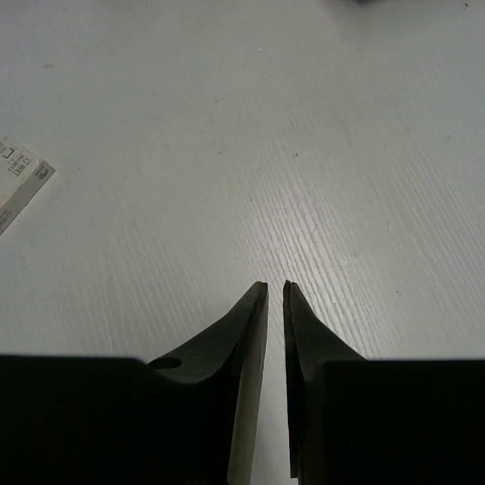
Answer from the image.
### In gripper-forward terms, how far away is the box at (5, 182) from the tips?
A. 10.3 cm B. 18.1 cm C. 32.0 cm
A. 10.3 cm

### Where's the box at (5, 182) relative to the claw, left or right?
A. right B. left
B. left

